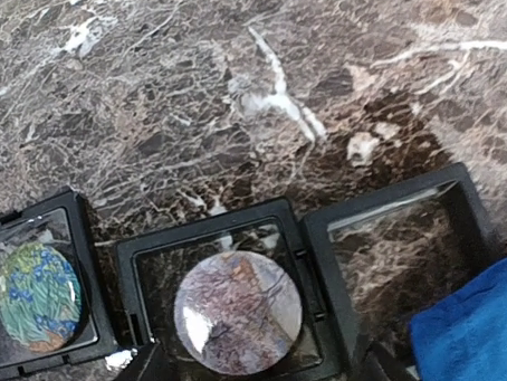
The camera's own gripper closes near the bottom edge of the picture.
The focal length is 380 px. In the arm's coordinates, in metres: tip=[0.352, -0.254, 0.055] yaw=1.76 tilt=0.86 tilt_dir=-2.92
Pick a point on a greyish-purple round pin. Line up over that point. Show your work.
Greyish-purple round pin: pixel (233, 311)
Going straight down, the gripper lands at: (257, 356)
Offset right in the image ≈ -0.008 m
Offset up in the image ≈ 0.016 m
Image right, in the arm's axes = (cos(yaw), sin(yaw)) = (cos(1.76), sin(1.76)) = (-0.188, 0.982)
Image up, in the arm's axes = (-sin(yaw), cos(yaw)) = (-0.982, -0.188)
Move = offset right × image right + offset up × image up = -0.008 × (-0.188, 0.982) + 0.016 × (-0.982, -0.188) = (-0.014, -0.011) m
New position = tip + move = (0.352, -0.254) + (-0.014, -0.011) = (0.338, -0.265) m
Length of the move = √((-0.014)² + (-0.011)²) = 0.018 m
Lined up to begin with (within 0.02 m)? 0.018 < 0.02, so yes
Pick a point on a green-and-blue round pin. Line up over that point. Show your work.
Green-and-blue round pin: pixel (38, 294)
Going straight down, the gripper lands at: (257, 356)
Offset right in the image ≈ -0.085 m
Offset up in the image ≈ 0.017 m
Image right, in the arm's axes = (cos(yaw), sin(yaw)) = (cos(1.76), sin(1.76)) = (-0.188, 0.982)
Image up, in the arm's axes = (-sin(yaw), cos(yaw)) = (-0.982, -0.188)
Move = offset right × image right + offset up × image up = -0.085 × (-0.188, 0.982) + 0.017 × (-0.982, -0.188) = (-0.001, -0.087) m
New position = tip + move = (0.352, -0.254) + (-0.001, -0.087) = (0.351, -0.341) m
Length of the move = √((-0.001)² + (-0.087)²) = 0.087 m
Lined up to begin with (within 0.02 m)? 0.087 ≥ 0.02, so no
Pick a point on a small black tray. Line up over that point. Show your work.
Small black tray: pixel (144, 274)
Going straight down, the gripper lands at: (257, 356)
Offset right in the image ≈ -0.043 m
Offset up in the image ≈ 0.030 m
Image right, in the arm's axes = (cos(yaw), sin(yaw)) = (cos(1.76), sin(1.76)) = (-0.188, 0.982)
Image up, in the arm's axes = (-sin(yaw), cos(yaw)) = (-0.982, -0.188)
Move = offset right × image right + offset up × image up = -0.043 × (-0.188, 0.982) + 0.030 × (-0.982, -0.188) = (-0.021, -0.048) m
New position = tip + move = (0.352, -0.254) + (-0.021, -0.048) = (0.331, -0.302) m
Length of the move = √((-0.021)² + (-0.048)²) = 0.052 m
Lined up to begin with (within 0.02 m)? 0.052 ≥ 0.02, so no
